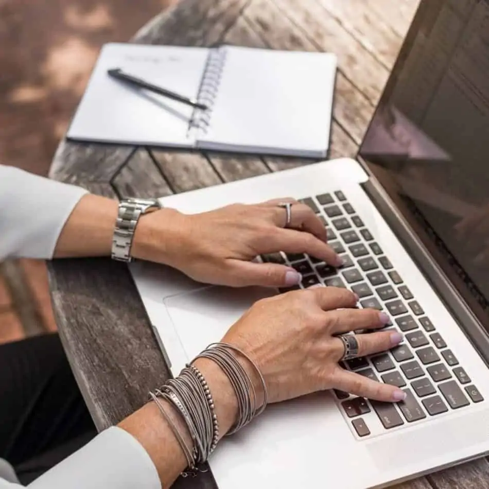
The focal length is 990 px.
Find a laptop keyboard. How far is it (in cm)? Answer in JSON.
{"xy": [405, 314], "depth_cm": 92.1}
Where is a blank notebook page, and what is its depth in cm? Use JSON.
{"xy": [136, 103], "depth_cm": 108.9}
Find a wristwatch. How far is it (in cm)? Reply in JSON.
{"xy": [129, 225], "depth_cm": 96.3}
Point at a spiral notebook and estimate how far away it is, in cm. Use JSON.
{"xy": [219, 84], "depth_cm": 111.7}
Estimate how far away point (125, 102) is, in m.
1.090
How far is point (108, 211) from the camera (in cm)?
97.1
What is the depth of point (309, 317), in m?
0.891
